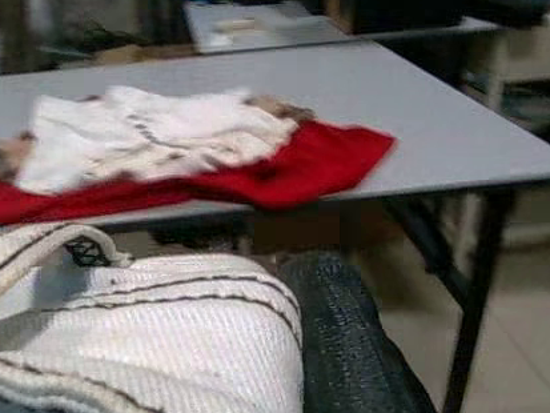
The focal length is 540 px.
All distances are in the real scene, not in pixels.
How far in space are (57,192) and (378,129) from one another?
0.444 metres

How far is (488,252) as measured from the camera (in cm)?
76.3

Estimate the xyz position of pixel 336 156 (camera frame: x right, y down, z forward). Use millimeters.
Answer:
(73, -60, 666)

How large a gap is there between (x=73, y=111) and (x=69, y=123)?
0.049 m

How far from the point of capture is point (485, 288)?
31.08 inches

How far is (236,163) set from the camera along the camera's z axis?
64.4 centimetres

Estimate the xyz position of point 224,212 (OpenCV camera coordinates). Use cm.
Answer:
(-5.8, 0.7, 59.5)

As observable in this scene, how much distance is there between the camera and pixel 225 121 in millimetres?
757

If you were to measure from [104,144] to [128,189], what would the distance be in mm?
138

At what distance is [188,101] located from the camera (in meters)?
0.838

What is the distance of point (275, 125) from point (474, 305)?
396 mm

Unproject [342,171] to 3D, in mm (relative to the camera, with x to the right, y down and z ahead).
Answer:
(77, -40, 631)

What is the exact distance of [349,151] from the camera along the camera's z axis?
67.6 cm

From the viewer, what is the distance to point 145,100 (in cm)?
83.8

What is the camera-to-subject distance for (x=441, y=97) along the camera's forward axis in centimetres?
89.3

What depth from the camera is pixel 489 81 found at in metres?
1.402

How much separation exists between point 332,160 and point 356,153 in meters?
0.037

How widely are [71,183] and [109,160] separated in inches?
2.51
